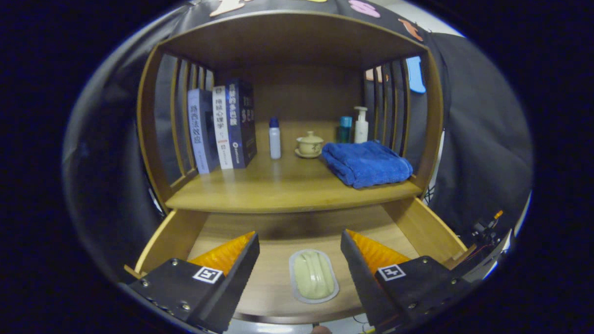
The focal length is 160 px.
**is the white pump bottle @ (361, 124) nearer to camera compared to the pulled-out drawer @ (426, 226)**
No

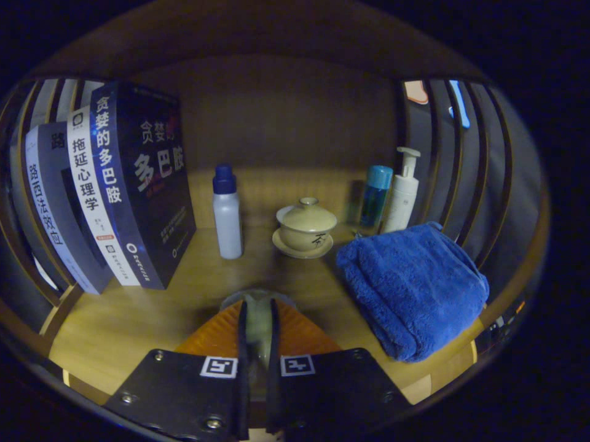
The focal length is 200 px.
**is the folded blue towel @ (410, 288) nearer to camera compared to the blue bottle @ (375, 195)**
Yes

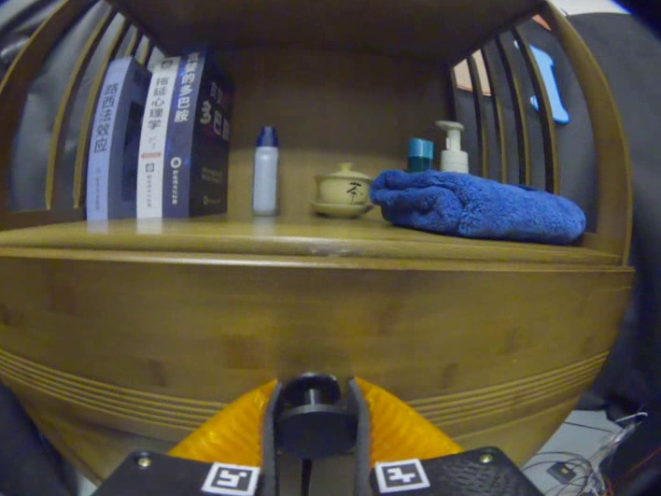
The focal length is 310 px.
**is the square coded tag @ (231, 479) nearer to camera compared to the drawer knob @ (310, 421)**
Yes

